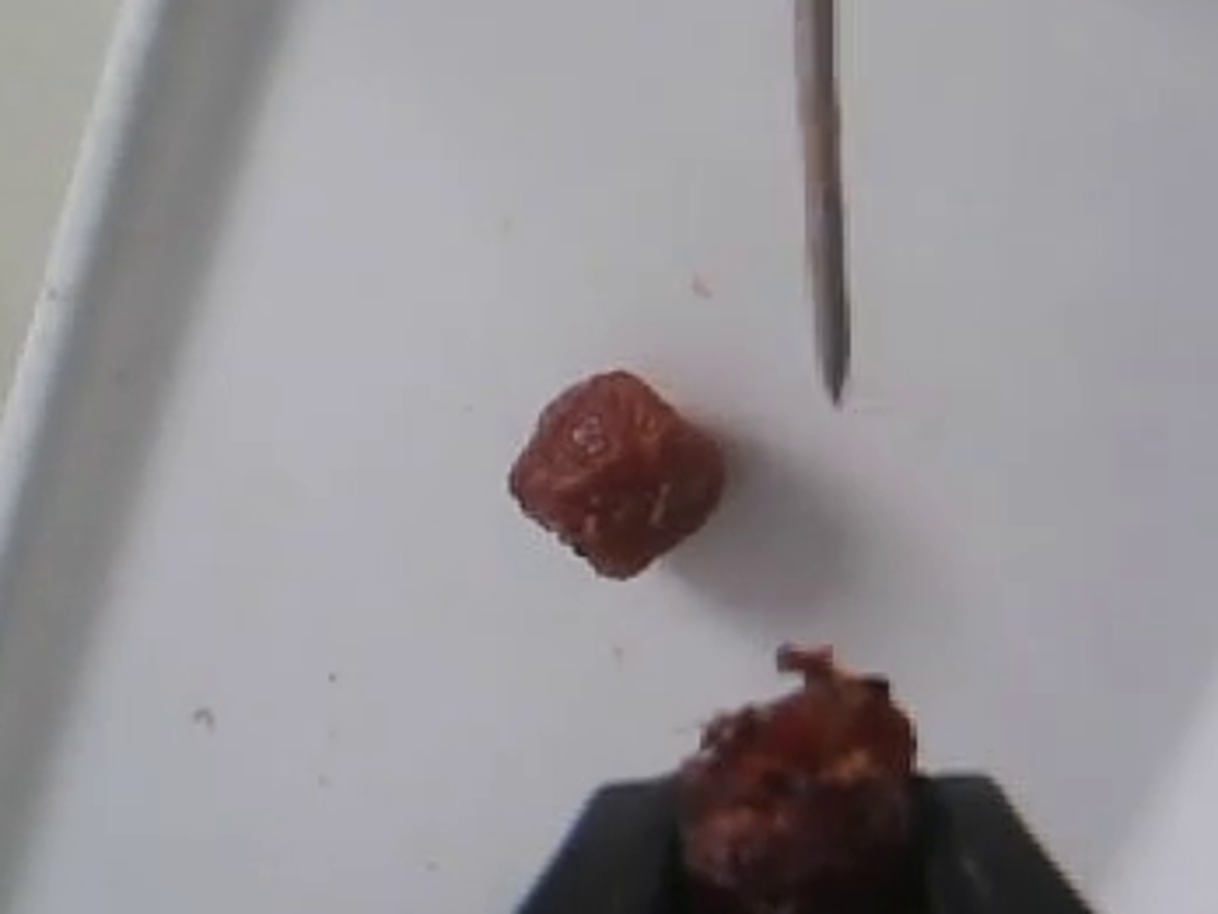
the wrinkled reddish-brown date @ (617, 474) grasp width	2.5 cm
